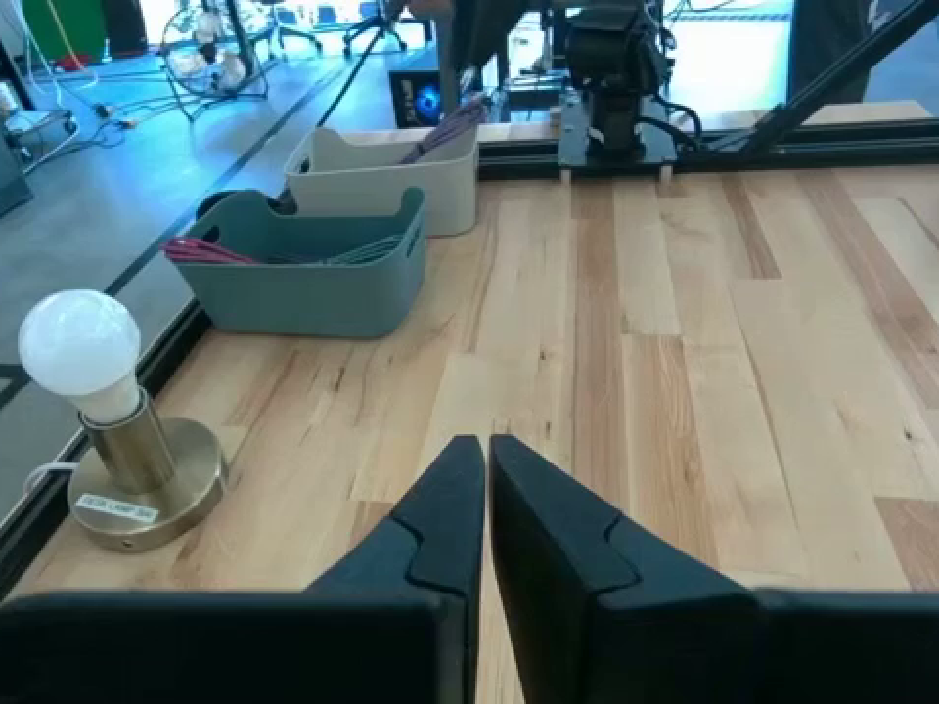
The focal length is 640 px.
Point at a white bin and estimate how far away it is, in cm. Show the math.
Position in the image: (357, 178)
Opposite edges: (288, 180), (476, 183)
Span in pixels = √((476 − 288)² + (183 − 180)²) = 188 px
Actual span ≈ 18.4 cm
Distance from the camera = focal length × actual span ÷ span in pixels = 640 × 18.4 ÷ 188 = 62.6 cm
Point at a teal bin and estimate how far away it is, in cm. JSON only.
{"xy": [288, 300], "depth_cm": 51.7}
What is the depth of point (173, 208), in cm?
293.2
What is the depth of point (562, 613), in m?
0.066
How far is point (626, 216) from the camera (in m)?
0.644
